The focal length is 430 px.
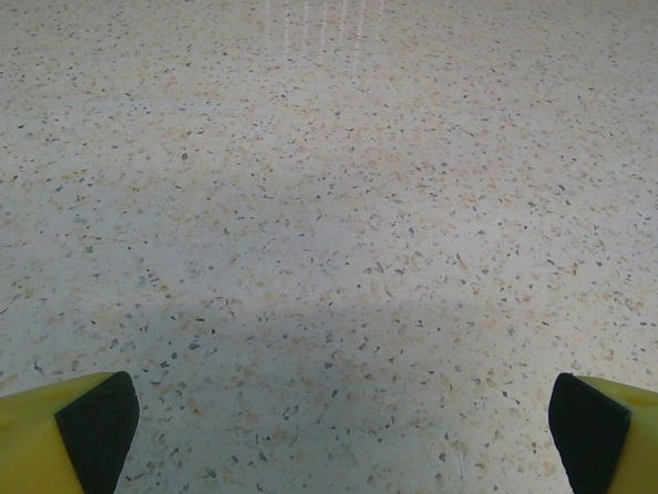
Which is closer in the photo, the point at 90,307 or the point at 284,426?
the point at 284,426

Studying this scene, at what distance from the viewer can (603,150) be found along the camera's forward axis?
266mm

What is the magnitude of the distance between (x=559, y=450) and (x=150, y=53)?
313 mm

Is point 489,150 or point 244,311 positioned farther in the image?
point 489,150

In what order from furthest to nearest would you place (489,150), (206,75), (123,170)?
1. (206,75)
2. (489,150)
3. (123,170)

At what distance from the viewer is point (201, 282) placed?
0.188 metres

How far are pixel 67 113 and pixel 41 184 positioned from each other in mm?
57

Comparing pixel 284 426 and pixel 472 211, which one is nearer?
pixel 284 426

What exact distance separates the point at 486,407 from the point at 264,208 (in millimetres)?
133

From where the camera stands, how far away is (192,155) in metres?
0.233

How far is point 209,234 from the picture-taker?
0.204 meters

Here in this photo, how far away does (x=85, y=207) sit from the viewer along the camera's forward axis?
0.680ft

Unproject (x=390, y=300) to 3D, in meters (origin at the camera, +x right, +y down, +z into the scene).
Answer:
(0.027, 0.024, 0.190)

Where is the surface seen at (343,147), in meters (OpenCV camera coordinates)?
(0.009, -0.057, 0.247)

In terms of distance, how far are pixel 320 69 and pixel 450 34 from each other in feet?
0.402

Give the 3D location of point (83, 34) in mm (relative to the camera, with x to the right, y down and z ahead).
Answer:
(-170, -147, 296)

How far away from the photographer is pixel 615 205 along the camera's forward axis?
237 millimetres

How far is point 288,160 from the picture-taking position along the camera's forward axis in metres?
0.238

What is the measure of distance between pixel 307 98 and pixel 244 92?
1.57 inches

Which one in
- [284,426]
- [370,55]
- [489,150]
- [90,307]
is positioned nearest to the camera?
[284,426]

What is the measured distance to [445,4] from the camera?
14.64 inches

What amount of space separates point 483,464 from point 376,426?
40 millimetres

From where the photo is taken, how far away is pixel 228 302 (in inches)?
7.20
